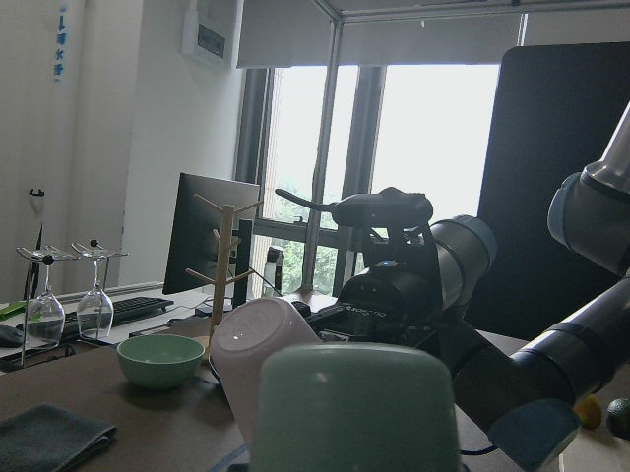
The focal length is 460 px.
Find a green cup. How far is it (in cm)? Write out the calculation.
Pixel: (361, 407)
Opposite edges: (258, 407), (454, 407)
Size in pixels = 454 - 258 = 196 px
Real size ≈ 5.1 cm
Distance = focal length · real size / size in pixels = 460 · 5.1 / 196 = 12.0 cm
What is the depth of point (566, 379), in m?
0.460
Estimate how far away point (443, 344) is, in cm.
49.5
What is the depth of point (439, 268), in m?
0.412
